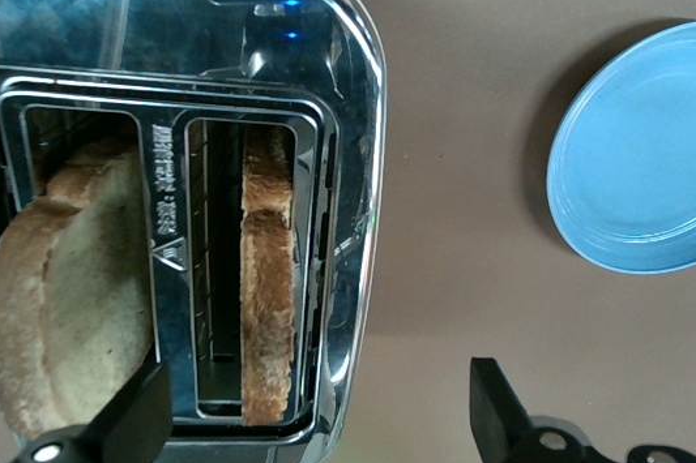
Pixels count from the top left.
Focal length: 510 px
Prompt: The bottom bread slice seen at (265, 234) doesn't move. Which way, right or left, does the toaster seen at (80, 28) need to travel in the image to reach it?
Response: Right.

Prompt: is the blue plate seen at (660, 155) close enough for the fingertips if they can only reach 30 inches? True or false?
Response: True.

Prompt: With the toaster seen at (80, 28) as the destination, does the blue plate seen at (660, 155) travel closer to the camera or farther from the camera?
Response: Closer.

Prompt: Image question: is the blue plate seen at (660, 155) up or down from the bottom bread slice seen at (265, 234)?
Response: Up.

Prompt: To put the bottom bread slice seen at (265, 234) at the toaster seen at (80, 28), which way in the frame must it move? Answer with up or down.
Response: Up.

